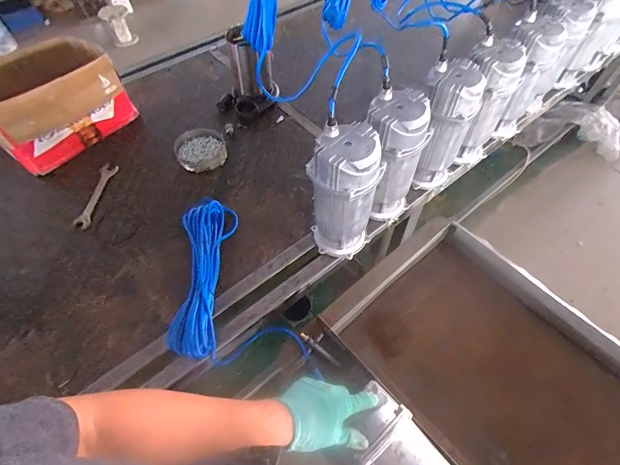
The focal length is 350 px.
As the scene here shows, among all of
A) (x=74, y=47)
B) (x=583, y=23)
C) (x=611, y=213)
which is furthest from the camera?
(x=611, y=213)

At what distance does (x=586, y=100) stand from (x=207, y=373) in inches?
102.48

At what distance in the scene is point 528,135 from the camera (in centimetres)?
223.3

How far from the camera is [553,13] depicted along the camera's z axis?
0.900 m

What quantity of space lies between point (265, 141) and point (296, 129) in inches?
4.16

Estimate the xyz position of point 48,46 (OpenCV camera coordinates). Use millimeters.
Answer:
(-804, -572, 1081)

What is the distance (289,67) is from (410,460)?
4.845ft

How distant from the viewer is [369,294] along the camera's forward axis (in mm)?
803

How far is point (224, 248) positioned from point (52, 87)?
593mm

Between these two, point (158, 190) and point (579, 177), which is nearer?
point (158, 190)

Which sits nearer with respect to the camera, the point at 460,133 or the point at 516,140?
the point at 460,133

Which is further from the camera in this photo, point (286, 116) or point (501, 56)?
point (286, 116)

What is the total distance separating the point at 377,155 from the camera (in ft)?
2.053

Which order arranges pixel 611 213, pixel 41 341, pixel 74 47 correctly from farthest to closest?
1. pixel 611 213
2. pixel 74 47
3. pixel 41 341

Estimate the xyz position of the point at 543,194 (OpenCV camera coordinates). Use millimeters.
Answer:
(1425, -234, 2148)

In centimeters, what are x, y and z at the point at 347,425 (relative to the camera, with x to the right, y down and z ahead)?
(5.6, 29.0, 52.6)

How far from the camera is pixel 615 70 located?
2043 millimetres

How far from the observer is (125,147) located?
3.492 feet

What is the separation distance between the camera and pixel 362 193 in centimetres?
65.3

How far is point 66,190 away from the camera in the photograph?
1.033 meters

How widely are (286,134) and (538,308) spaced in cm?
82.9

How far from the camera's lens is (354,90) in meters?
1.292

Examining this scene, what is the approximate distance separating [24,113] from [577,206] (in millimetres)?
2665
